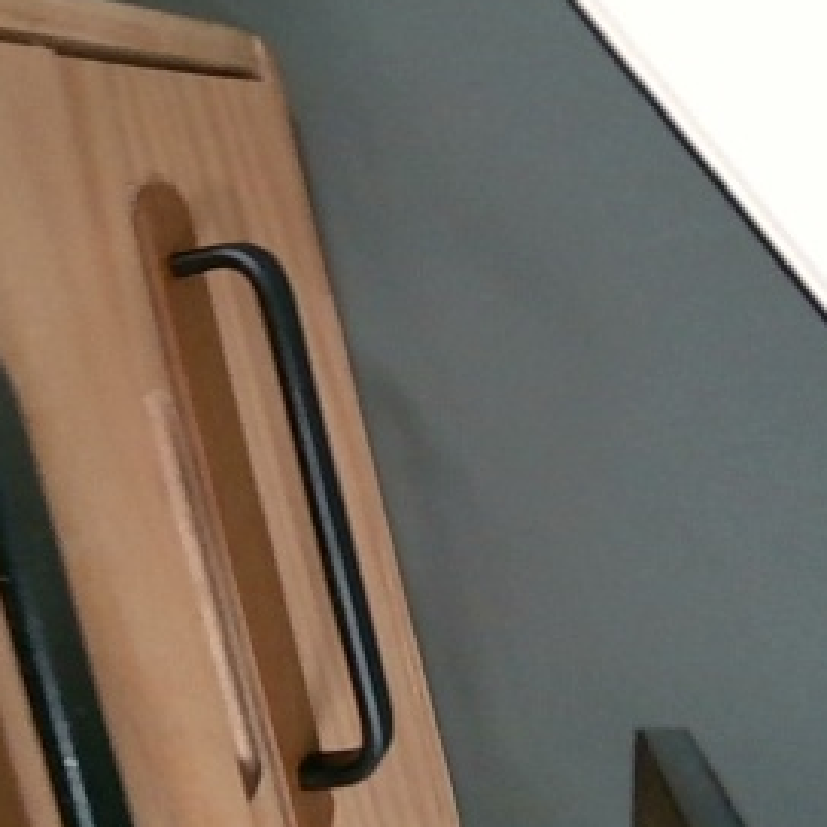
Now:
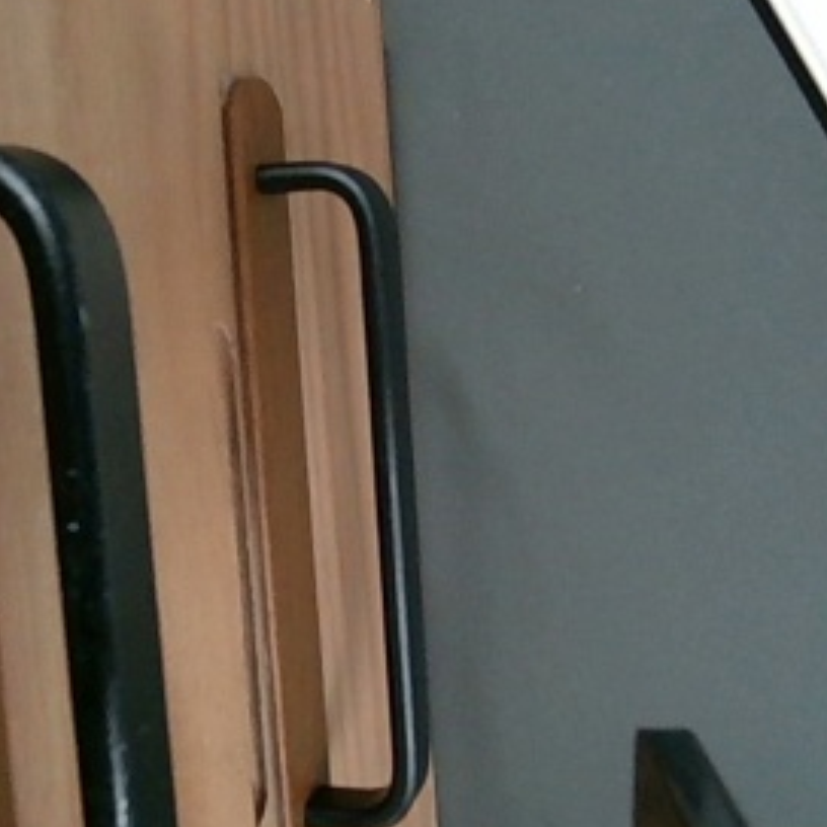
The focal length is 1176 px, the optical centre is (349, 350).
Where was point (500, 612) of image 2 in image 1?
[470, 586]
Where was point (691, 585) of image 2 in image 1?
[627, 537]
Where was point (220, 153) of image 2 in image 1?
[135, 252]
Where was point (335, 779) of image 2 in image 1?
[327, 746]
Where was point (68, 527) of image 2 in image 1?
[3, 581]
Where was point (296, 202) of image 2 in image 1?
[211, 276]
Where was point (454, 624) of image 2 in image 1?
[433, 603]
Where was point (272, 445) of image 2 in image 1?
[218, 480]
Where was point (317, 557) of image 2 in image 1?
[280, 565]
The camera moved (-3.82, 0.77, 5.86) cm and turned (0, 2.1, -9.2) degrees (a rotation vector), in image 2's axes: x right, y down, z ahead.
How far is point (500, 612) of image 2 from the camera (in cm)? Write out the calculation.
Match in image 1: (470, 586)
Lens distortion: small
With the camera's turn undone = (470, 586) rotated by (0, -2.1, 9.2) degrees = (388, 598)
Parallax in x = 388 - 500 = -112 px
Pixels from centre = 388 - 349 = 39 px
Depth = (focal length · move right - pixels from centre · move ahead) / parallax = (1176 · (-3.82) - 39 · 5.86) / (-112) = (-4492.32 - 228.54) / (-112) = -4720.86 / (-112) = 42.2 cm
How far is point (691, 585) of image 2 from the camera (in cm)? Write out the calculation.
Match in image 1: (627, 537)
Lens distortion: small
With the camera's turn undone = (627, 537) rotated by (0, -2.1, 9.2) degrees = (549, 574)
Parallax in x = 549 - 691 = -142 px
Pixels from centre = 549 - 349 = 200 px
Depth = (focal length · move right - pixels from centre · move ahead) / parallax = (1176 · (-3.82) - 200 · 5.86) / (-142) = (-4492.32 - 1172) / (-142) = -5664.32 / (-142) = 39.9 cm
